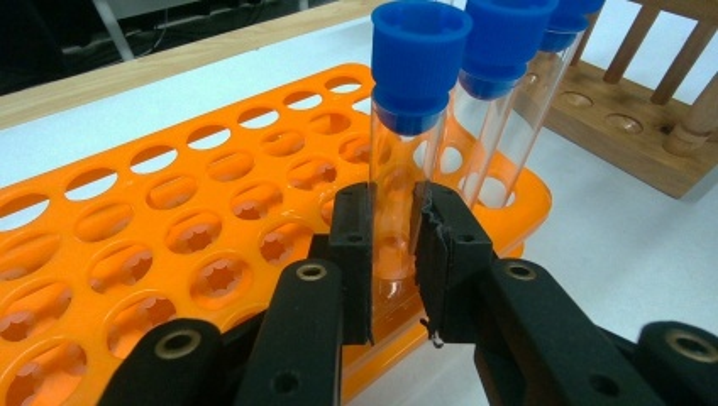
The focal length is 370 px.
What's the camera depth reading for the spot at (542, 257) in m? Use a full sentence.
The depth of the spot at (542, 257) is 0.166 m.
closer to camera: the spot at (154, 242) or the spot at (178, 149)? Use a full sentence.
Between the spot at (178, 149) and the spot at (154, 242), the nearer to the camera turns out to be the spot at (154, 242).
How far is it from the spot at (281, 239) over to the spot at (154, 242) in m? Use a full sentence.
The Euclidean distance from the spot at (281, 239) to the spot at (154, 242) measures 0.040 m.
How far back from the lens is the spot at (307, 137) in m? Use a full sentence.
Looking through the camera, the spot at (307, 137) is about 0.149 m away.
